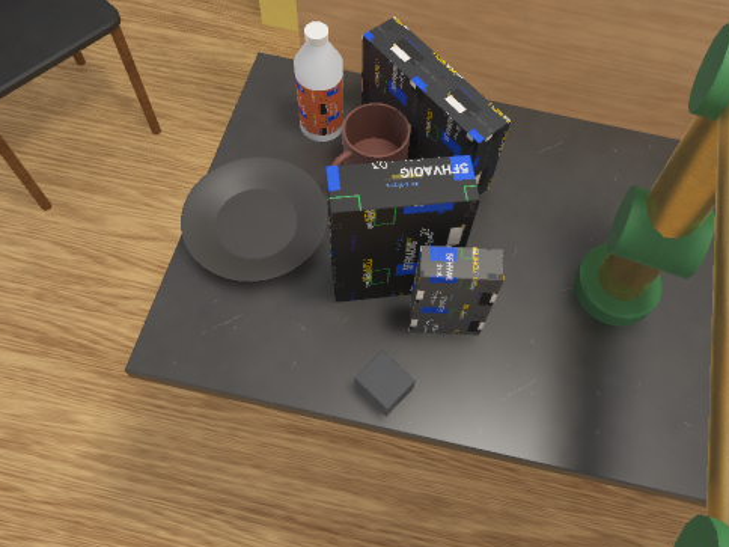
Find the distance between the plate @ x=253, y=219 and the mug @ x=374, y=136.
Measured in 3D, the distance from the plate @ x=253, y=219 to the mug @ x=374, y=136 is 21.7 cm.
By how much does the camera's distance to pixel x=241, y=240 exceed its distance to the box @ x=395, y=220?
The difference in camera distance, pixel x=241, y=240 minus the box @ x=395, y=220, is 21.1 cm.
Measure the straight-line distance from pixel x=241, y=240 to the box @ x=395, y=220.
Pixel x=241, y=240 and the box @ x=395, y=220 sit about 28.9 cm from each other.
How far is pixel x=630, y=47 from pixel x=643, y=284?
Pixel x=643, y=284 lies at a distance from pixel x=630, y=47 of about 55.4 cm.
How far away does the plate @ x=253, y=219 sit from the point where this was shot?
The plate @ x=253, y=219 sits 95.7 cm from the camera.
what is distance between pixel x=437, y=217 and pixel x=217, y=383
Measured point to point, pixel x=437, y=217 and pixel x=217, y=383 are 34.4 cm apart.
